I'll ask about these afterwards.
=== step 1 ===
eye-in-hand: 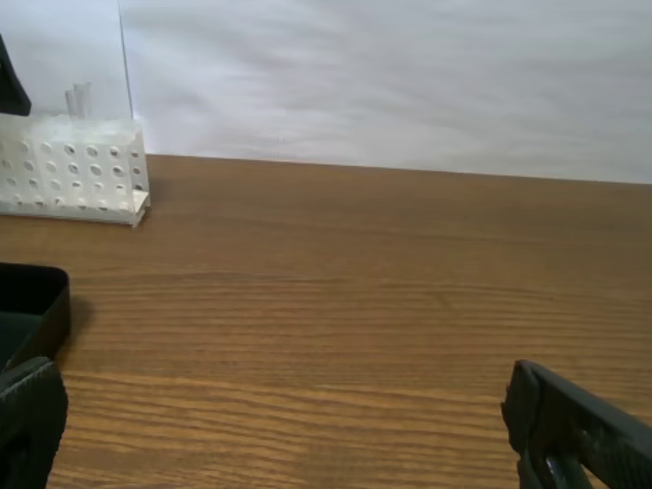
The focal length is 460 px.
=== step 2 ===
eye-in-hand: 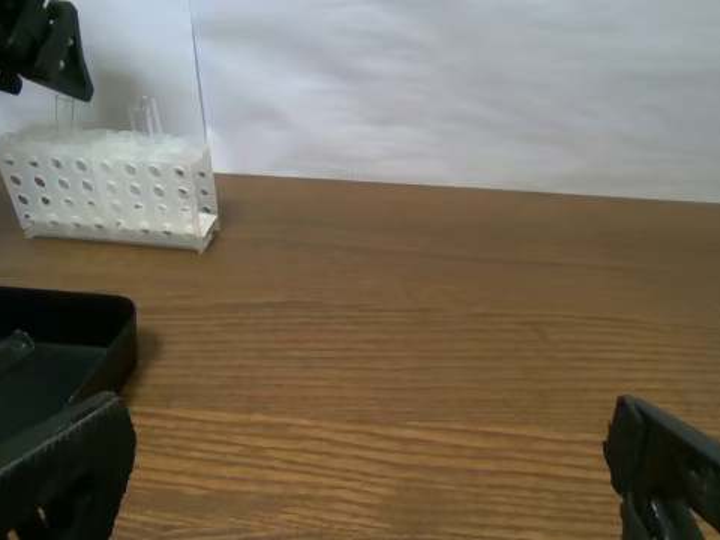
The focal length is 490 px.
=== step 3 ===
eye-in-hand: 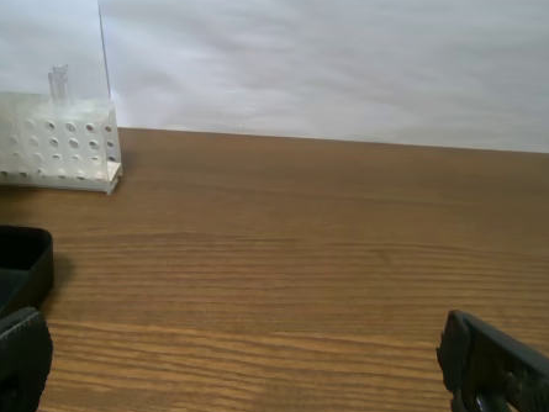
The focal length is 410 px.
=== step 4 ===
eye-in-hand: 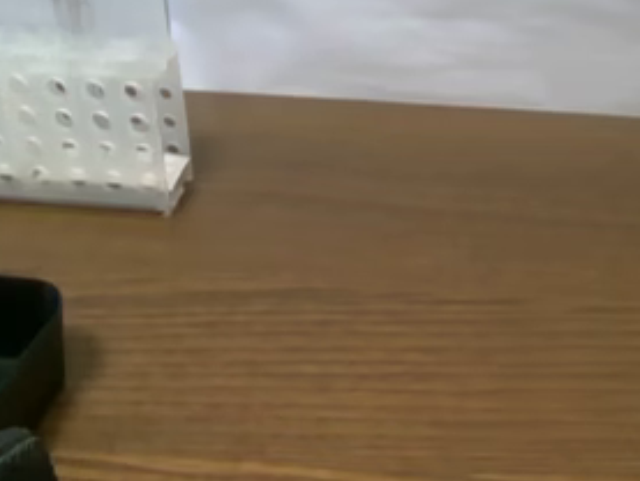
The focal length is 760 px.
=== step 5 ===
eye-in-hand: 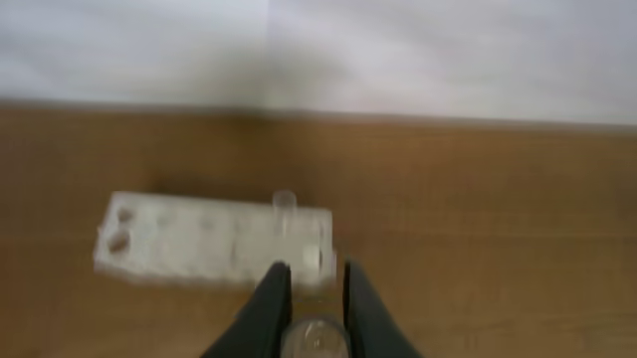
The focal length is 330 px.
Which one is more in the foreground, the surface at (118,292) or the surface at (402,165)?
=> The surface at (118,292)
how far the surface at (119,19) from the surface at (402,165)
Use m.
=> 0.331 meters
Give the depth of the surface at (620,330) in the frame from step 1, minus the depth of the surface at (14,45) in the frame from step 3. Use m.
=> -0.141 meters
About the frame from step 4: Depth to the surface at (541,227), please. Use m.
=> 0.458 meters
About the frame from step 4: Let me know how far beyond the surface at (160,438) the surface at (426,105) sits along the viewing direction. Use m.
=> 0.291 meters
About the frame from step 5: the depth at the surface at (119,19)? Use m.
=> 0.287 meters
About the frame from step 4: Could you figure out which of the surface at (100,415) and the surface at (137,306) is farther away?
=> The surface at (137,306)
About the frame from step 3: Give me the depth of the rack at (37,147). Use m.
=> 0.425 meters
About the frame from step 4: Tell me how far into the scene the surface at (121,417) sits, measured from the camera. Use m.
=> 0.337 meters
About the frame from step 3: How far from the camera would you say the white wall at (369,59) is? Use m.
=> 0.572 meters
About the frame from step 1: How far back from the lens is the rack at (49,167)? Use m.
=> 0.416 meters
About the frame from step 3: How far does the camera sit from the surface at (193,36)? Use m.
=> 0.547 meters
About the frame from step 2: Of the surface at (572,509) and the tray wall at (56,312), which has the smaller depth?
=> The surface at (572,509)
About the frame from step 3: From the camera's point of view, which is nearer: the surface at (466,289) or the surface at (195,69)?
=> The surface at (466,289)
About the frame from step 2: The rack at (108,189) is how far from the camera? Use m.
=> 0.444 meters
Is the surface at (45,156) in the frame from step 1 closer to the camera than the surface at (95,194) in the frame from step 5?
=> No
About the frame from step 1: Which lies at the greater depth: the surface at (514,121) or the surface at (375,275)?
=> The surface at (514,121)
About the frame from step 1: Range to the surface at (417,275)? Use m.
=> 0.431 meters
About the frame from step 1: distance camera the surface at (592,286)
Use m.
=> 0.447 meters
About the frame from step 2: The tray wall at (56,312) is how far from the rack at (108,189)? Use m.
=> 0.150 meters
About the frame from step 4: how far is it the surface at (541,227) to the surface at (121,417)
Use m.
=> 0.267 meters
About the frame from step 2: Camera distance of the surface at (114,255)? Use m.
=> 0.457 meters
